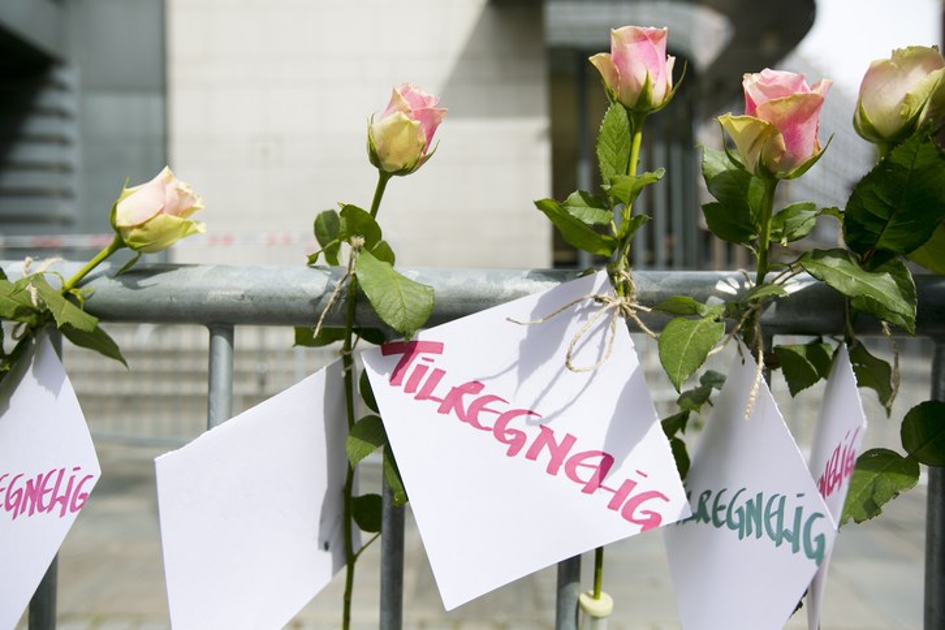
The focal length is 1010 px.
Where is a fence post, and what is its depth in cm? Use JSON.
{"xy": [220, 375], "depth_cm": 63.3}
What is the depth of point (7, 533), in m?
0.598
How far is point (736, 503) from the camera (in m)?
0.552
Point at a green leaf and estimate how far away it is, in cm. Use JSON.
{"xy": [867, 285], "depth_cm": 52.6}
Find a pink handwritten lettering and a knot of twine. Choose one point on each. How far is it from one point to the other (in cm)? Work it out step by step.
Pink handwritten lettering: pixel (520, 432), depth ≈ 56.7 cm
Knot of twine: pixel (607, 310), depth ≈ 57.0 cm
Difference across the image ≈ 8.5 cm
Depth difference = 57.0 - 56.7 = 0.3 cm
Distance = √(difference across the image² + depth difference²) = √(8.5² + 0.3²) = 8.5 cm
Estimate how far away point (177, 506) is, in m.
0.561
